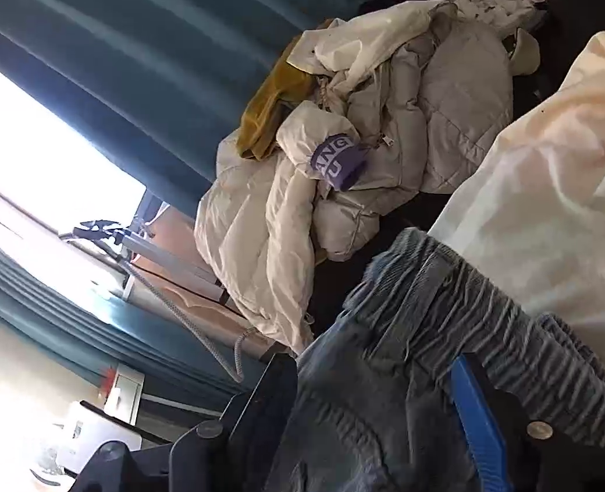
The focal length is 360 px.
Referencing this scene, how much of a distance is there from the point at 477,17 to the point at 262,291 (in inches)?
28.77

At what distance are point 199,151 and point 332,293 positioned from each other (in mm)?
686

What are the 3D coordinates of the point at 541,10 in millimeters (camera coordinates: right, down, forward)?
(451, -502, 488)

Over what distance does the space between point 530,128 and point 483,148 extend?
37.3 cm

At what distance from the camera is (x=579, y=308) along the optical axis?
123 millimetres

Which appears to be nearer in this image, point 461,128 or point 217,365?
point 461,128

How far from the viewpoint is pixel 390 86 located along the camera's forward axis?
559mm

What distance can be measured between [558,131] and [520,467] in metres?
0.193

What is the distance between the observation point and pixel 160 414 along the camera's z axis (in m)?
1.626

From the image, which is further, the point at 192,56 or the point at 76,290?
the point at 76,290

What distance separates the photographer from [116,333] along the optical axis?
60.68 inches

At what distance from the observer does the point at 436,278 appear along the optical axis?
139 millimetres

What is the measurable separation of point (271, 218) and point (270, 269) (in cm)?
11.0

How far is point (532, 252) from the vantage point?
15.6 cm

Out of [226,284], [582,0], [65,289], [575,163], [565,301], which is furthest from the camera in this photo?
[65,289]

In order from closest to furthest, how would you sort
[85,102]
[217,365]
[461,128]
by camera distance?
[461,128]
[85,102]
[217,365]

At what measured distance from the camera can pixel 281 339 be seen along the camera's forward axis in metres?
0.817

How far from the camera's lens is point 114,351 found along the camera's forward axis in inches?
63.43

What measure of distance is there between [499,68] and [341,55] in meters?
0.286

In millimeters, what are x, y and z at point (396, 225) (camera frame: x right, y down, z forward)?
(175, -40, 653)

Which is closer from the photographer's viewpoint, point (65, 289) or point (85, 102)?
point (85, 102)

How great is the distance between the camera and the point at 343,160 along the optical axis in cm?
57.3

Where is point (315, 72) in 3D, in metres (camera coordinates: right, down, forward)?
(0.013, -0.355, 0.675)
